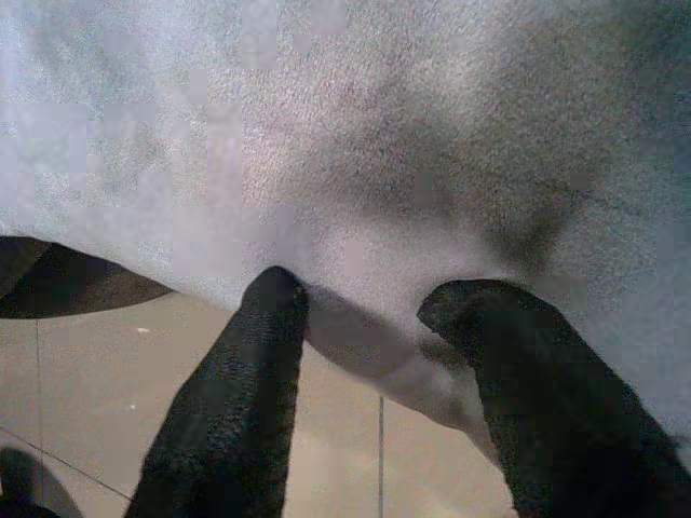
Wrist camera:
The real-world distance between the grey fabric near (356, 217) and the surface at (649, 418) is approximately 60 millimeters.
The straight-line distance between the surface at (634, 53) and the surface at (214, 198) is 86 millimeters.
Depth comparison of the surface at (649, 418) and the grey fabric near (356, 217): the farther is the grey fabric near (356, 217).
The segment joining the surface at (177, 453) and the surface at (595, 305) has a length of 78 millimeters.
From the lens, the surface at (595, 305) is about 85 millimeters away.
